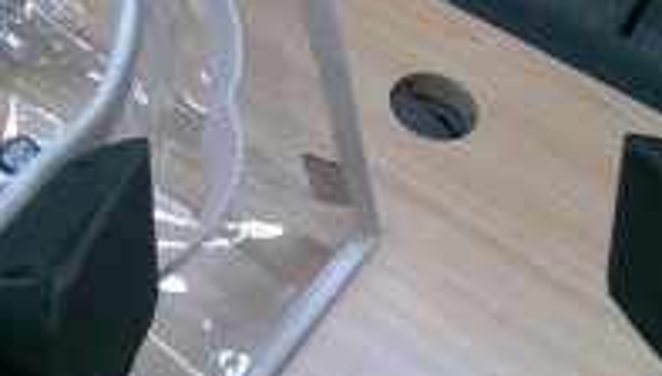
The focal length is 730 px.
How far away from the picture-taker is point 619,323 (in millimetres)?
339

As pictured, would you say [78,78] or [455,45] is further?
[455,45]

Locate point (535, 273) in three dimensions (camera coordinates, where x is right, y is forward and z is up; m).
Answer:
(0.096, 0.347, -0.040)

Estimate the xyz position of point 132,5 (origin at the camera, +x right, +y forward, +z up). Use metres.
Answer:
(-0.035, 0.128, 0.033)

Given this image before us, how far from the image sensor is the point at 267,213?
0.339 metres

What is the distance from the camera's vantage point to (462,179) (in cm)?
37.1

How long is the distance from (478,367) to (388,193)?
92 millimetres

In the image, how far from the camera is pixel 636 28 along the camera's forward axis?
1.486 meters

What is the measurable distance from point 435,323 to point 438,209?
6.0 centimetres

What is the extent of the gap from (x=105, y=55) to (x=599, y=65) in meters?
1.222

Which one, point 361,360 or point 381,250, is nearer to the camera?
point 361,360

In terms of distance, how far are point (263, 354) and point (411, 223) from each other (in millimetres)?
98

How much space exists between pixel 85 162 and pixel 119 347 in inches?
0.91

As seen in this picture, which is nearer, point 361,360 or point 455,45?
point 361,360

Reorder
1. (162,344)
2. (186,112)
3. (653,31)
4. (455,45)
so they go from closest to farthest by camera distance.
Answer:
1. (162,344)
2. (186,112)
3. (455,45)
4. (653,31)

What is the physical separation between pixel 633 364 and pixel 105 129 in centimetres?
29.6

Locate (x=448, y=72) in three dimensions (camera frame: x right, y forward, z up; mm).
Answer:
(67, 413, 66)

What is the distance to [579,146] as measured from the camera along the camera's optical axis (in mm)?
398

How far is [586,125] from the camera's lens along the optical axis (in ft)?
1.338

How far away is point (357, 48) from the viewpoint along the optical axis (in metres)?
0.412

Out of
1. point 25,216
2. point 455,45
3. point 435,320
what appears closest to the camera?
point 25,216

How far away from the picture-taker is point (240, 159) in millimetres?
170

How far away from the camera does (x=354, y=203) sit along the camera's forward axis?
0.314m
